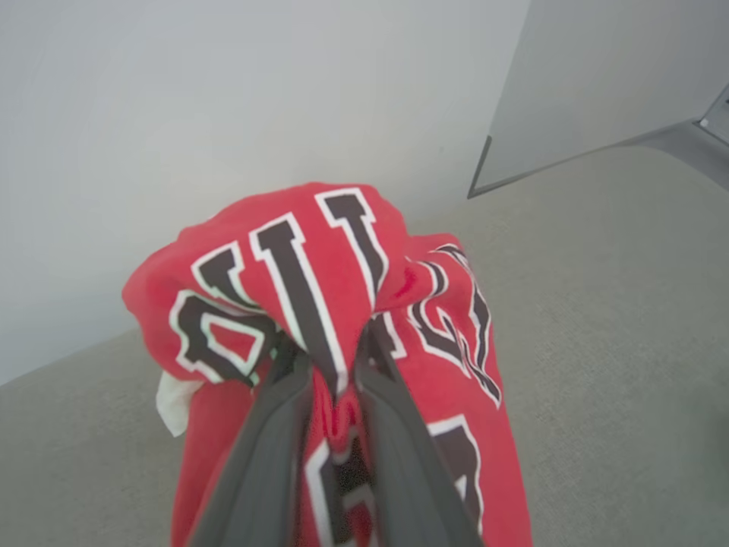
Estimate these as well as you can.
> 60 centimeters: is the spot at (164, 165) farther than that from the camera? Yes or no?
no
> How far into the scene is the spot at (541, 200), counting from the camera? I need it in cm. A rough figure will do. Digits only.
51
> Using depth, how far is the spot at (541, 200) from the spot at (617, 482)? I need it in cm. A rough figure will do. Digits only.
33
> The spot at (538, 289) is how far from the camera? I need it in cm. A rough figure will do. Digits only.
42
